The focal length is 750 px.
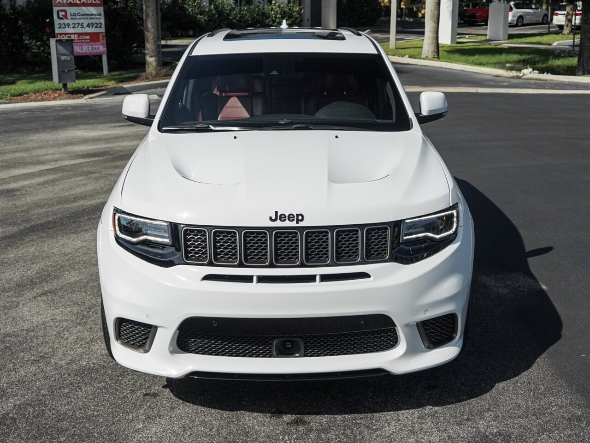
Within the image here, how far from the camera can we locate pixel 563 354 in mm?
4430

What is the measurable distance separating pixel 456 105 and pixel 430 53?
44.0ft

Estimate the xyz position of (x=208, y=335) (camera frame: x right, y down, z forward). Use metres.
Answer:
(-0.40, 0.53, 3.52)

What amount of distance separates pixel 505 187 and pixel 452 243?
213 inches

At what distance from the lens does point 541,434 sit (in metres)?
3.59

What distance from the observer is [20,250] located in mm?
6551

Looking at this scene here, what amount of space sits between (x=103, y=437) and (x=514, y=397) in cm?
209

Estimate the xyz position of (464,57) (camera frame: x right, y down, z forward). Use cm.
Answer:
(650, -627, 2881)

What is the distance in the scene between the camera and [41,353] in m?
4.50

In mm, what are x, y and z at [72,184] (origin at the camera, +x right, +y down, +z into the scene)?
(-2682, -442, 9078)

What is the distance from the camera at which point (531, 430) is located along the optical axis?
362cm

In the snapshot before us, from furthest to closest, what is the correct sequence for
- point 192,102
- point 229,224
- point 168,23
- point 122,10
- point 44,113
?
1. point 168,23
2. point 122,10
3. point 44,113
4. point 192,102
5. point 229,224

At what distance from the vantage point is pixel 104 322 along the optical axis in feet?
12.4

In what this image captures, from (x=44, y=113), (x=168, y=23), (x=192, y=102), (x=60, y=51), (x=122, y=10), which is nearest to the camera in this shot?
(x=192, y=102)

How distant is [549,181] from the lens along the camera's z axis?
9062 millimetres

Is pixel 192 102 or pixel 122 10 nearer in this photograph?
pixel 192 102

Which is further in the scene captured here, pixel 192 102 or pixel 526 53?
pixel 526 53

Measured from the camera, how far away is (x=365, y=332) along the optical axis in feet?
11.6

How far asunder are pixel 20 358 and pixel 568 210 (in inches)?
220

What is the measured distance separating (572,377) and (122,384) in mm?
2462

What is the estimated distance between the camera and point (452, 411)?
12.5ft

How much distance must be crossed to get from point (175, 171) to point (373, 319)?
4.25 feet

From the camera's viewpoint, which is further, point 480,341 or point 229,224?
point 480,341
